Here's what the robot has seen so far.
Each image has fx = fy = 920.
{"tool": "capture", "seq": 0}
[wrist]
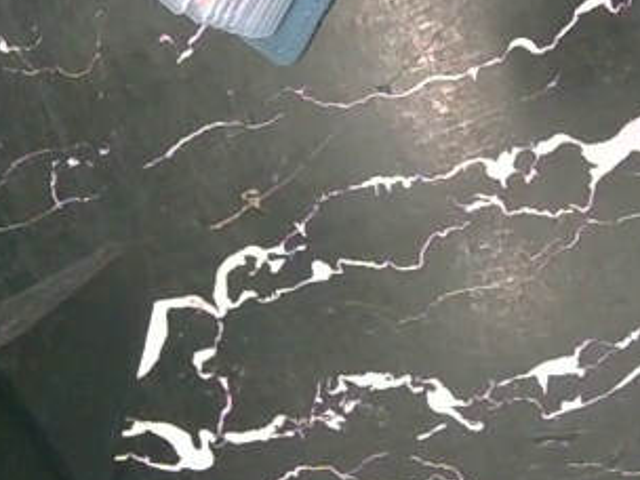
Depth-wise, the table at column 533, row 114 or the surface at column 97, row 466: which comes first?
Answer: The surface at column 97, row 466.
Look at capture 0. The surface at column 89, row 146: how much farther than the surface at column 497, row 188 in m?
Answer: 0.048 m.
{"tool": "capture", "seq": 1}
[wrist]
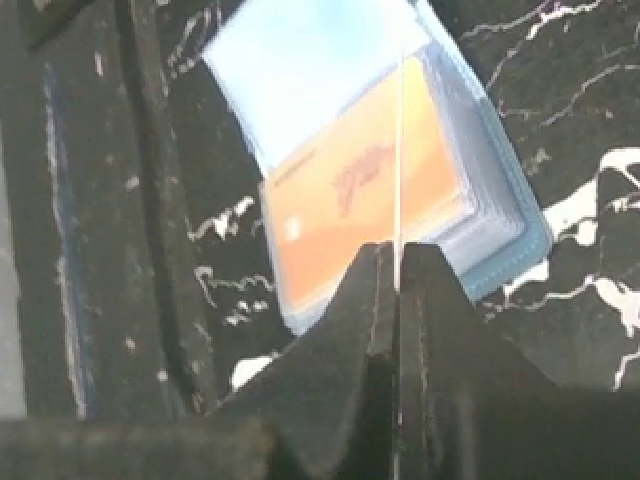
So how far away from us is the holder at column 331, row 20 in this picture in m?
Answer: 0.327 m.
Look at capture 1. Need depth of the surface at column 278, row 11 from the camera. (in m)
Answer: 0.341 m.
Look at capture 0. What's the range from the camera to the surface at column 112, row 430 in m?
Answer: 0.138 m.
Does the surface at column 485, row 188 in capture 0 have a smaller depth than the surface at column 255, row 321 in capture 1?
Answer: Yes.
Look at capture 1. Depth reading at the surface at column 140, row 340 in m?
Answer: 0.444 m.
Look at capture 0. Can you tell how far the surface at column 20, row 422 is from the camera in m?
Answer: 0.106 m.
